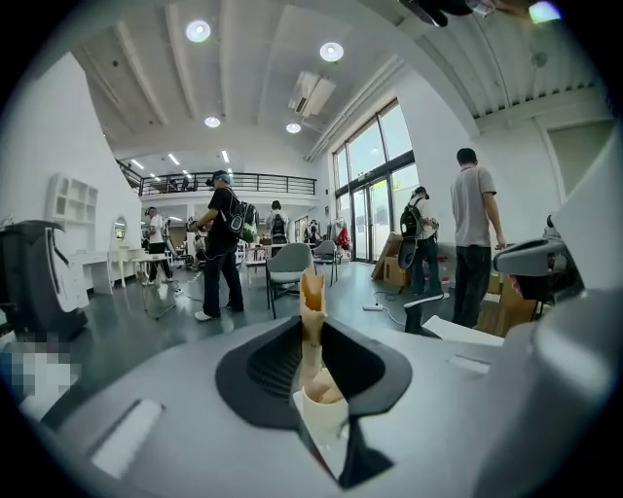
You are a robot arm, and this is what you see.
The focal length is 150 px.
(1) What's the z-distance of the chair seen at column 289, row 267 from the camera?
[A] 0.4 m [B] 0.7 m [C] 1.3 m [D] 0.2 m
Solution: [C] 1.3 m
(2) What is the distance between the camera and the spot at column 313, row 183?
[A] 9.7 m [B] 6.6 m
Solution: [B] 6.6 m
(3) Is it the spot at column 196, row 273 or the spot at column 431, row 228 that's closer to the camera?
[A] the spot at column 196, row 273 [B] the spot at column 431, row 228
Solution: [B] the spot at column 431, row 228
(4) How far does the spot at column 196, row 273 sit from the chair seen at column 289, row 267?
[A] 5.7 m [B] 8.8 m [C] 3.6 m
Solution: [C] 3.6 m
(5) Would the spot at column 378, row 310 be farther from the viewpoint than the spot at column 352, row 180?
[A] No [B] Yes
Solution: [A] No
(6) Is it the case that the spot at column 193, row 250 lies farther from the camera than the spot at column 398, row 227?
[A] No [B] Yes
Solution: [B] Yes
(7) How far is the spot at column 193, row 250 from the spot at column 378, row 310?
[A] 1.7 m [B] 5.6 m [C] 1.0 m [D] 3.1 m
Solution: [B] 5.6 m
